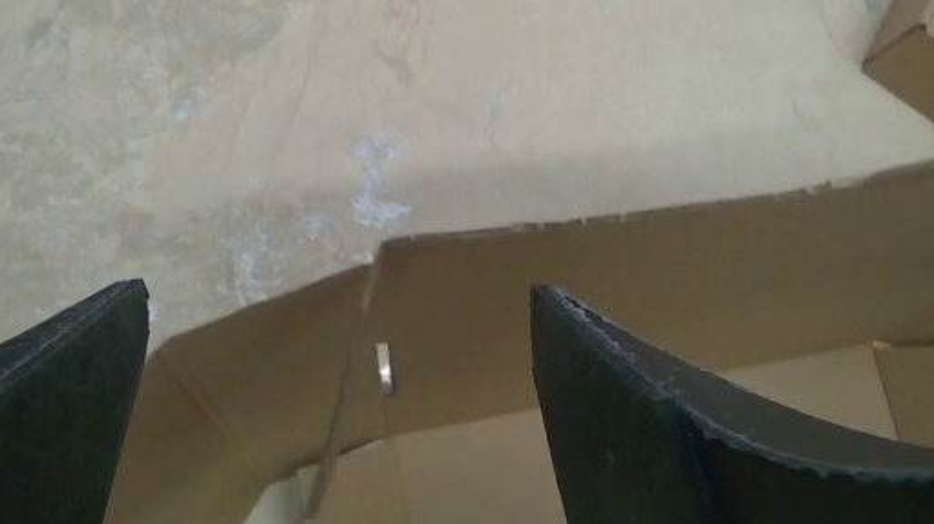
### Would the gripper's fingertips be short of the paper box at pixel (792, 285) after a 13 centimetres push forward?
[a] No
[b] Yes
[a]

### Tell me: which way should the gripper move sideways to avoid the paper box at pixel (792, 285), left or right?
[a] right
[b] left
[b]

